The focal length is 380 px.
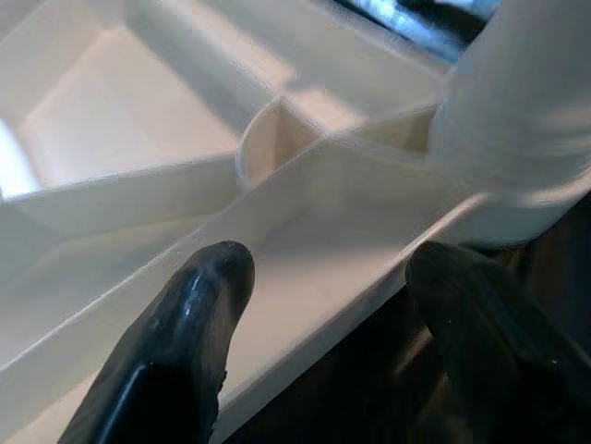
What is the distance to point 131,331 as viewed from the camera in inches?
2.47

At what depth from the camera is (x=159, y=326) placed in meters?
0.059

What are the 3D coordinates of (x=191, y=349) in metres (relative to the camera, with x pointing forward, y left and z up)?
(0.067, 0.019, -0.023)

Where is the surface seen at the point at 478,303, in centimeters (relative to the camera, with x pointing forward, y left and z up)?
(7.0, -3.3, -1.5)

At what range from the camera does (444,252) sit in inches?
2.87

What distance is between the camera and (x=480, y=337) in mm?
68

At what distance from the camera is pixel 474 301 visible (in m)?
0.070

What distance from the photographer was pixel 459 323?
0.070 meters

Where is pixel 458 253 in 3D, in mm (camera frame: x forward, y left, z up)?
(71, -30, -6)

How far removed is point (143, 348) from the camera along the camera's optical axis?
0.186 feet

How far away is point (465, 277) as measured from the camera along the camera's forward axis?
70 mm

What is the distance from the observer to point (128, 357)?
56 mm
